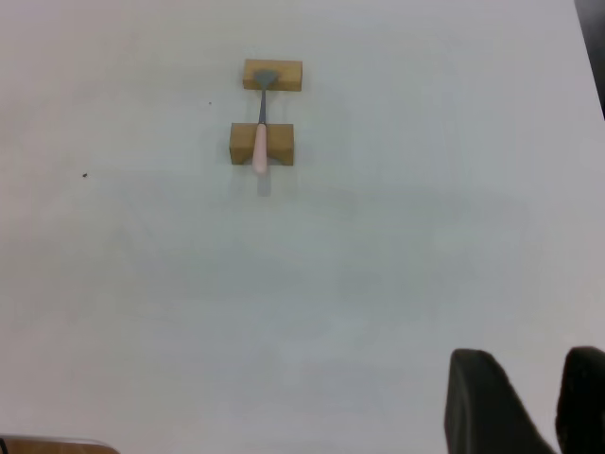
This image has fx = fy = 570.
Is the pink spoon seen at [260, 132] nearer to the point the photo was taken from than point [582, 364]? No.
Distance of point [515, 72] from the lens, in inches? Point [515, 72] sits about 25.1 inches away.
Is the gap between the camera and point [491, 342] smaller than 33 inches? Yes.
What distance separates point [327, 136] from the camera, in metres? Approximately 0.590 metres.
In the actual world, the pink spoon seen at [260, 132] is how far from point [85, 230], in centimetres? Roughly 18.5 centimetres in a straight line.
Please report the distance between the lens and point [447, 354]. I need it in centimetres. Looks like 47.8 centimetres.
